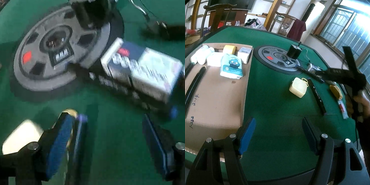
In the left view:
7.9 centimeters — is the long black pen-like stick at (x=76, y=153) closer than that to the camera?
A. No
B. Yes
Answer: A.
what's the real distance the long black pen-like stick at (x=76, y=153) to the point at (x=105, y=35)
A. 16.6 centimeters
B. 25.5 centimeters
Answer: A.
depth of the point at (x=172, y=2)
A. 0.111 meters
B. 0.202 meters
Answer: B.
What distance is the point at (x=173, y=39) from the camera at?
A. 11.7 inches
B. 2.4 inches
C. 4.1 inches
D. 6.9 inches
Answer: D.
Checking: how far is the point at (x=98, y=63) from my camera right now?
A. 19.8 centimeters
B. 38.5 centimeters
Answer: A.
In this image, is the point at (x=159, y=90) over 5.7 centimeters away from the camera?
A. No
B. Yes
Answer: B.
